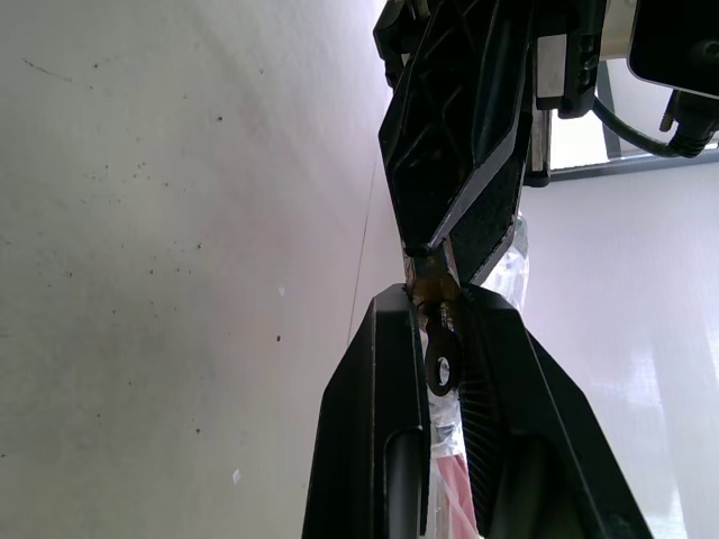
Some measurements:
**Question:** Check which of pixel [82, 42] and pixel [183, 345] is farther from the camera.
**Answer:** Pixel [183, 345]

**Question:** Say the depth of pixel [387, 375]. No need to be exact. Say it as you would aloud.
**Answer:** Seven centimetres

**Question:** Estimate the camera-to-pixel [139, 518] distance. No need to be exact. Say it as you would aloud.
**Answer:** Sixteen centimetres

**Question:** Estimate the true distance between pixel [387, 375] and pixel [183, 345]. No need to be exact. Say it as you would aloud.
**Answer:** Fifteen centimetres

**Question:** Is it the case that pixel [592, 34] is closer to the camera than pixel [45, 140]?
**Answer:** Yes

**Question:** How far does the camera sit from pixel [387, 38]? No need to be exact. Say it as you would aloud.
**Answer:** Eleven centimetres

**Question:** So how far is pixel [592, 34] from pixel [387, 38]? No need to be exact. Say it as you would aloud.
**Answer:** Five centimetres

